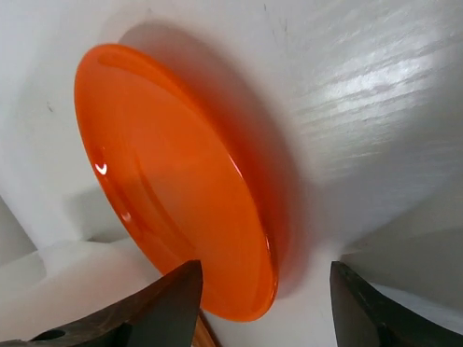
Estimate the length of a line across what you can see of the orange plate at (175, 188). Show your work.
Physical size ≈ 14.2 cm
Edge pixels: (101, 46), (253, 318)
Apparent size = √((253 − 101)² + (318 − 46)²) = 312 px
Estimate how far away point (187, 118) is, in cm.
15.0
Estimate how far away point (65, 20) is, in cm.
18.9
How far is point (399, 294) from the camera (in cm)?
13.2
